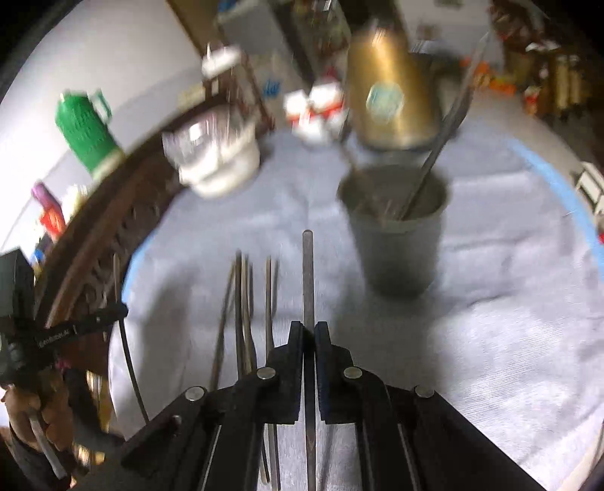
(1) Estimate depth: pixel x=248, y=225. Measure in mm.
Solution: About 341 mm from the camera.
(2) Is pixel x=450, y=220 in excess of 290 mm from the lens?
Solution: No
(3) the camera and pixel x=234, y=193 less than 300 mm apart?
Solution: No
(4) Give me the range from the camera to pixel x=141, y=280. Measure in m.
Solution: Pixel x=141, y=280 sits about 0.372 m away.
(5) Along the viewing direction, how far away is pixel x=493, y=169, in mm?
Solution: 242 mm from the camera.
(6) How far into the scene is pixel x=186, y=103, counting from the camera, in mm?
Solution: Roughly 1273 mm.
